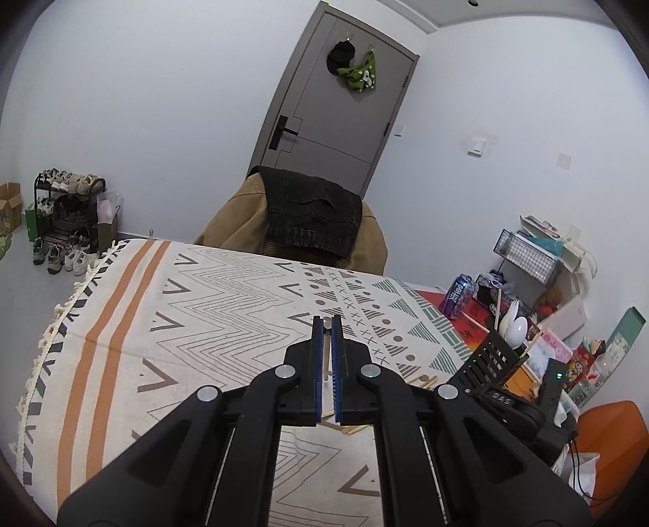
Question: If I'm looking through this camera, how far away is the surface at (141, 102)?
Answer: Maybe 100 cm.

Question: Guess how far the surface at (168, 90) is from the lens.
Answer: I'd say 104 cm.

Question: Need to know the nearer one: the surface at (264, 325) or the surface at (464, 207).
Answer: The surface at (264, 325) is nearer.

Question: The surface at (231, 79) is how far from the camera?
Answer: That's 116 cm.

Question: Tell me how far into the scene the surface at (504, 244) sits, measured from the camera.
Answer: Around 72 cm.

